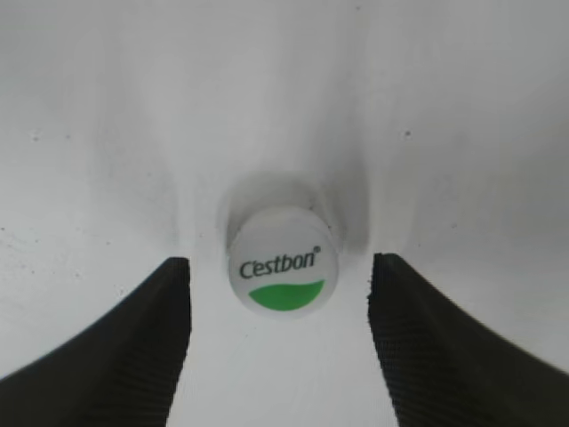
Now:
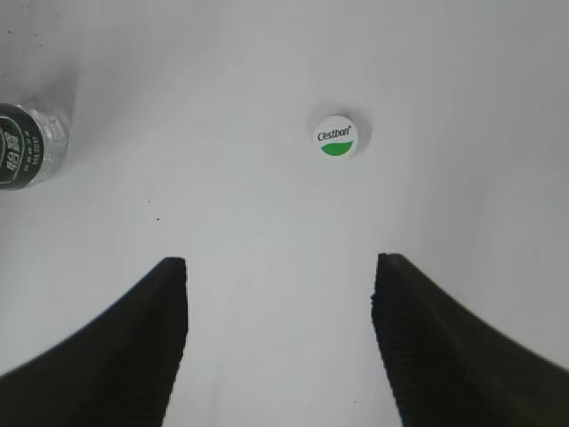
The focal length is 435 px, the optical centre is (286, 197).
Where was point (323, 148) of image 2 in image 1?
[253, 293]
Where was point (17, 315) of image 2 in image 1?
out of view
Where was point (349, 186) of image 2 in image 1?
[317, 347]
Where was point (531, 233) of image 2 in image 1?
out of view
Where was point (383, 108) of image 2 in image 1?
[398, 193]
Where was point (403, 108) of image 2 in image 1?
[446, 194]
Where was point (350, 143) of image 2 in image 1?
[319, 284]
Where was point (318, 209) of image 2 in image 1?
[252, 388]
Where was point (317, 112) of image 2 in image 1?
[240, 198]
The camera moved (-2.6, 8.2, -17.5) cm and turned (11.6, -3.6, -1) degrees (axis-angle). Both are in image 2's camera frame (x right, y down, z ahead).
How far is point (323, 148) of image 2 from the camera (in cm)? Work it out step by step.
Same point in image 1: (253, 293)
Lens distortion: small
Corrected for the turn = (253, 293) rotated by (-11.6, 3.6, 1) degrees = (277, 390)
Parallax in y = 390 - 148 = 242 px
Pixels from centre = 390 - 197 = 193 px
Depth = (focal length × move down - pixels from centre × move ahead) / parallax = (435 × 8.2 - 193 × (-17.5)) / 242 = (3567 - (-3377.5)) / 242 = 6944.5 / 242 = 28.7 cm
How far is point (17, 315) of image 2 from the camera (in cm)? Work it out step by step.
Same point in image 1: out of view, so can't triangulate
Estimated depth ≈ 33.8 cm
